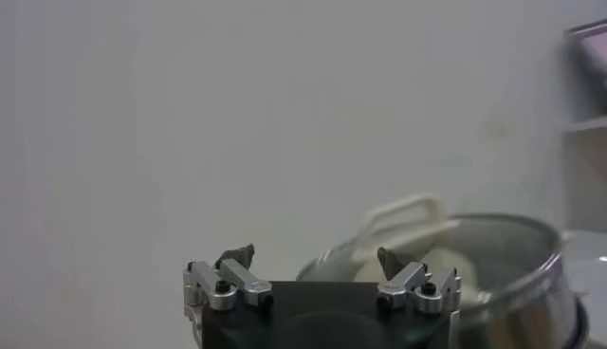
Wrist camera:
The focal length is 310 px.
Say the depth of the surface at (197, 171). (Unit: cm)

About 64.8 centimeters

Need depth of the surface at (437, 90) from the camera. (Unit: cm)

About 73.8 centimeters

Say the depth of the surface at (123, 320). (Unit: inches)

About 25.3 inches

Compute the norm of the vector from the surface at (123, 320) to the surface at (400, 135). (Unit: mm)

About 722 millimeters

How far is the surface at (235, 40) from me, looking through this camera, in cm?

About 64.8 centimeters

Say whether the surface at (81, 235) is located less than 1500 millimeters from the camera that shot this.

Yes

